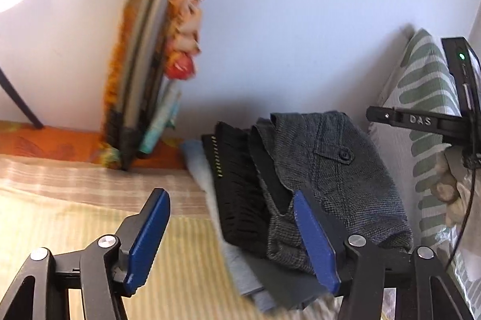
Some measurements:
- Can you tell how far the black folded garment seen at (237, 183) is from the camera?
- about 278 millimeters
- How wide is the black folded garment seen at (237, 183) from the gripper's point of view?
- about 53 millimeters
